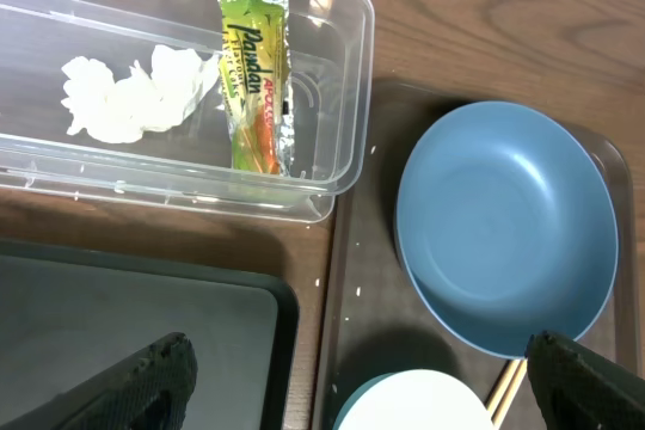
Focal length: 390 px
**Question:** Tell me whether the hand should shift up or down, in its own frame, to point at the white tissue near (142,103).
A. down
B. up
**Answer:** B

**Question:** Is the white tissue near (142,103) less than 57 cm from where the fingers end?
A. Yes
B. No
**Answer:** A

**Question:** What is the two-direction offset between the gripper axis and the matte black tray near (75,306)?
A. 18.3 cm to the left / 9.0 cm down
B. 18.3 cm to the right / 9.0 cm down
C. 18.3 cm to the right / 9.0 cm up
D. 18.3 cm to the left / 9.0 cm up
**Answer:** A

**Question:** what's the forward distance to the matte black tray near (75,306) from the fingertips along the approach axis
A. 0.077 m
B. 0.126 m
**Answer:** B

